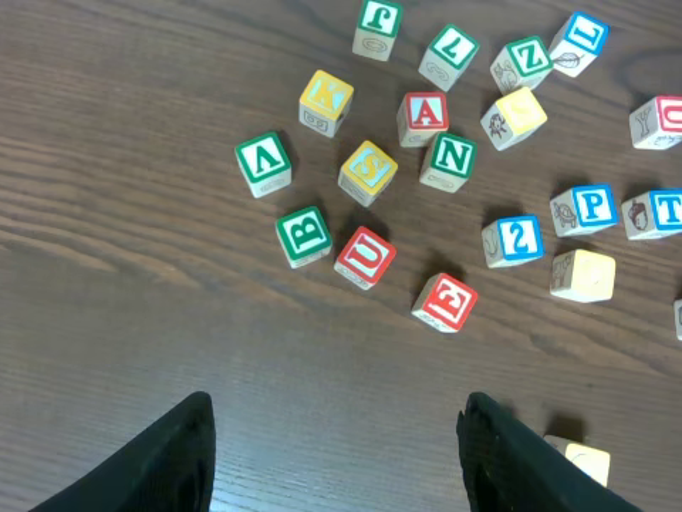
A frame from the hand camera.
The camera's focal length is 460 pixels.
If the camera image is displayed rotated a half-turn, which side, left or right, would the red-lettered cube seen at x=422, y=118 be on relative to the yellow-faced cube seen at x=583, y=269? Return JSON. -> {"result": "right"}
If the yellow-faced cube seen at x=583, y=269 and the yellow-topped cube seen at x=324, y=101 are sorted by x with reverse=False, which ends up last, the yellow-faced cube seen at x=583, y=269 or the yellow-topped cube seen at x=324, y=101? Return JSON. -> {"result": "the yellow-faced cube"}
